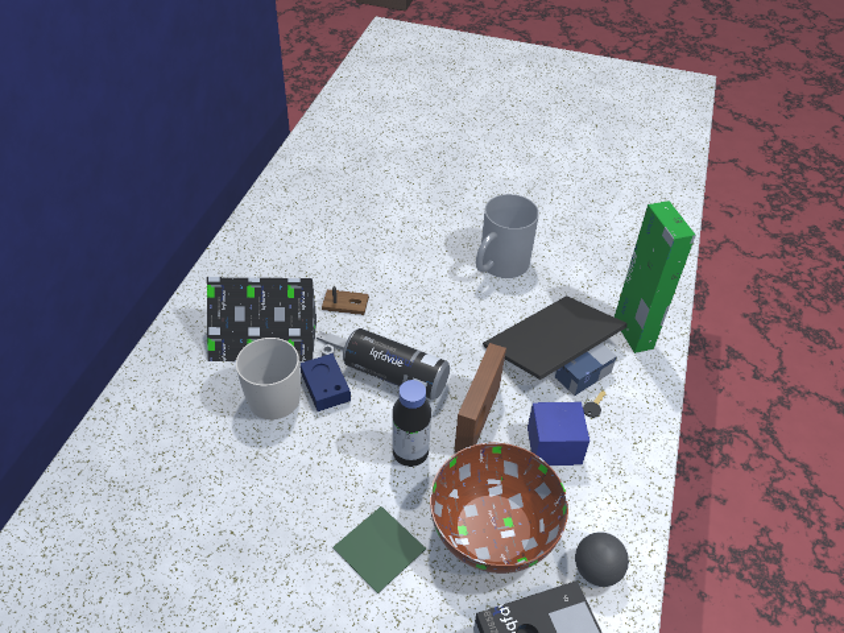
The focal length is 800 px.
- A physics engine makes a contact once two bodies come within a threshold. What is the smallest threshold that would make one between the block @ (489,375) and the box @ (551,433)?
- 5 centimeters
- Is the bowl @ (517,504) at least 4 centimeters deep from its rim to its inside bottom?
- Yes
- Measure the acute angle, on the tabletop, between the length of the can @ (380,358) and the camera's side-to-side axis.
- 25 degrees
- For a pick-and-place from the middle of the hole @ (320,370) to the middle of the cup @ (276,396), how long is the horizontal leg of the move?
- 7 centimeters
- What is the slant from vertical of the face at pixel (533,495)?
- 41 degrees
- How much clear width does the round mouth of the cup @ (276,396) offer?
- 7 centimeters
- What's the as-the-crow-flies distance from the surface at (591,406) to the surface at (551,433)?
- 11 centimeters
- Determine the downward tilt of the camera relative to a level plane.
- 47 degrees
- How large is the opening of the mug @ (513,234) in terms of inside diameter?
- 7 centimeters
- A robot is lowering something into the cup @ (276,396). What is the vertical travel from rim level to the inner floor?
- 7 centimeters
